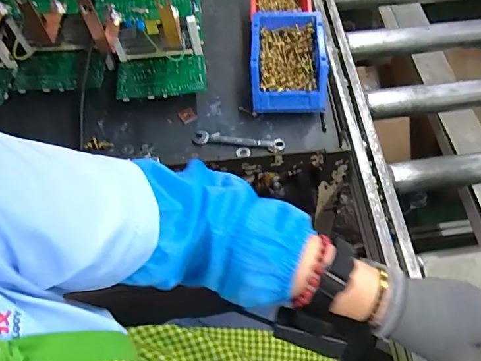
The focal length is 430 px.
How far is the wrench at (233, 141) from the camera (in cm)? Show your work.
Opposite edges: (193, 137), (285, 145)
True size parallel to the image plane ≈ 13.2 cm
Apparent size = √((285 − 193)² + (145 − 137)²) = 92 px
Distance = focal length × true size ÷ apparent size = 430 × 13.2 ÷ 92 = 61.7 cm
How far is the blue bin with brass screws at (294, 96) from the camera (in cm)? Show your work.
Opposite edges: (288, 12), (288, 113)
True size parallel to the image plane ≈ 15.2 cm
Apparent size = 113 − 12 = 101 px
Distance = focal length × true size ÷ apparent size = 430 × 15.2 ÷ 101 = 64.7 cm
